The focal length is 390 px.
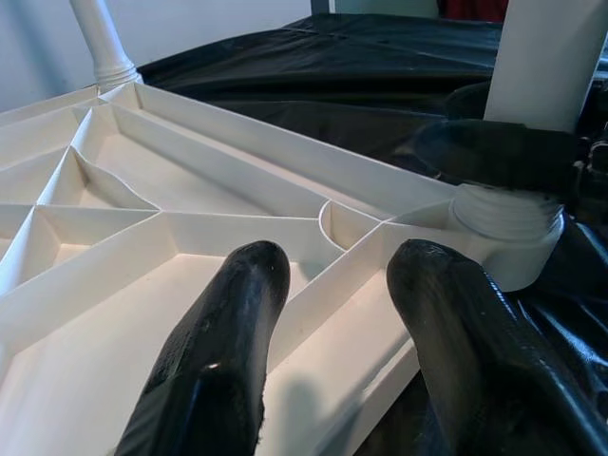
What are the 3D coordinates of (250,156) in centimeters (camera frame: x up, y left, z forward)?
(6.0, 4.8, 31.6)

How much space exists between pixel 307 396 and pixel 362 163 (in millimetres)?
142

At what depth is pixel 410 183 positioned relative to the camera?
21.9 cm

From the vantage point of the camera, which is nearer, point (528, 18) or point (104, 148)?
point (528, 18)

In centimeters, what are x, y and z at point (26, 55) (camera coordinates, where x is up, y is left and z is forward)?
(21.9, 35.4, 47.7)

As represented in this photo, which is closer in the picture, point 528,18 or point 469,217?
point 528,18

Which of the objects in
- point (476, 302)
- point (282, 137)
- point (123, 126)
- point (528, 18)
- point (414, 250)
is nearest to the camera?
point (476, 302)

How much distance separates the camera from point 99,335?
0.617 ft

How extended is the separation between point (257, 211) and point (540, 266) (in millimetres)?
166

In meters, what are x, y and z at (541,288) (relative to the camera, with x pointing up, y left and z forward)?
(-0.028, -0.112, 0.186)

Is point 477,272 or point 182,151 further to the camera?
point 182,151

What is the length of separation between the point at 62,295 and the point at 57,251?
65 mm

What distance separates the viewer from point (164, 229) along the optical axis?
0.216 m

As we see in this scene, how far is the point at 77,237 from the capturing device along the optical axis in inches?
9.49

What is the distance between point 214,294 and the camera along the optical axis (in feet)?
0.238

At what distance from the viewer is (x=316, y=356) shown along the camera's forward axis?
162mm

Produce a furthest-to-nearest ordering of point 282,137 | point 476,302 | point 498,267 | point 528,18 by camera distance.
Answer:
1. point 282,137
2. point 498,267
3. point 528,18
4. point 476,302

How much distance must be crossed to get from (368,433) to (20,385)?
15.5cm

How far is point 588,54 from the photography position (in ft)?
0.430

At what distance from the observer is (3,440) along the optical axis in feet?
0.497

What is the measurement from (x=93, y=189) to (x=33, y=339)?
13.7 centimetres

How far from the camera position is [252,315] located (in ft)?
0.229
